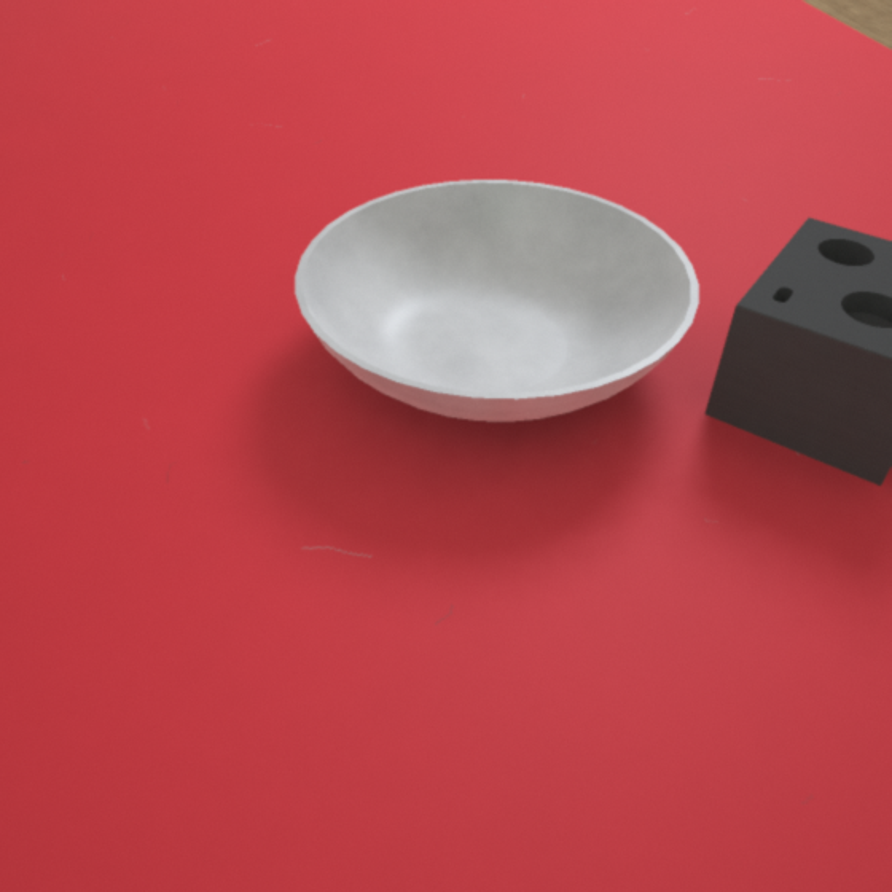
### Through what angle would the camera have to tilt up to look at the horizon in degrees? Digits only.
44

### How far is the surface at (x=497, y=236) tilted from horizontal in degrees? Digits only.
47

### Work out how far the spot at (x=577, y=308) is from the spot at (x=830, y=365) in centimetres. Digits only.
12.5

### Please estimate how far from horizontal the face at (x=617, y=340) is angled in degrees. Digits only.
33

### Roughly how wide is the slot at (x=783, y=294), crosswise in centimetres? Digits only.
0.6

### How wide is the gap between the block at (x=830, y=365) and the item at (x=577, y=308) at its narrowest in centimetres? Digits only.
1.4

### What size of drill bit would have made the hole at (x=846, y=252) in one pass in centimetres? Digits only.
2.2

